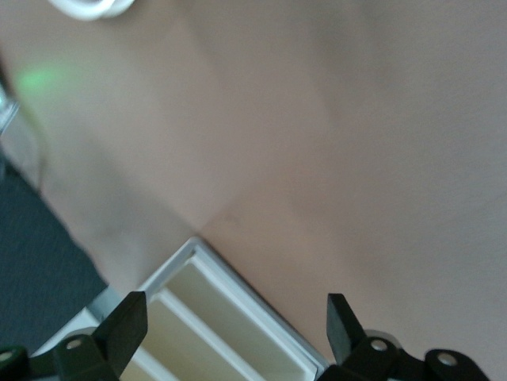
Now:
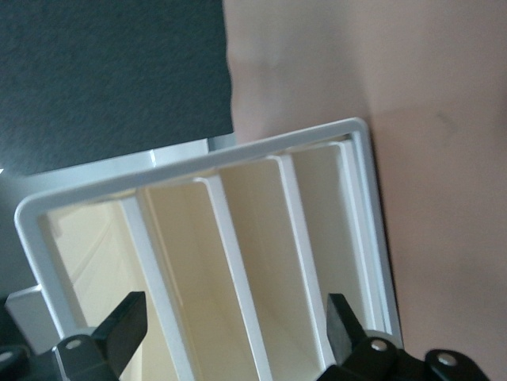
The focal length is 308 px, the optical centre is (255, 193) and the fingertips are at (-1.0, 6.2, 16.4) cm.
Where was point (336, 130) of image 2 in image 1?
[185, 252]
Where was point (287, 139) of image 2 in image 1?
[162, 273]
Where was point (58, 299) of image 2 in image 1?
out of view
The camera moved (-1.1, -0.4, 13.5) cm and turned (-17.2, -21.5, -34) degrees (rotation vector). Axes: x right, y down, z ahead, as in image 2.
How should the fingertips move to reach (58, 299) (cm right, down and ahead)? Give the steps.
Match in image 1: out of view, so can't triangulate
Depth: about 21.5 cm
Right of the camera: about -14.0 cm
Down from the camera: about 7.5 cm
From the fingertips = (right, down, depth) - fingertips = (-14.0, 7.5, 21.5) - (-1.0, 6.2, 16.4) = (-13.0, 1.3, 5.1) cm
Between the fingers? no
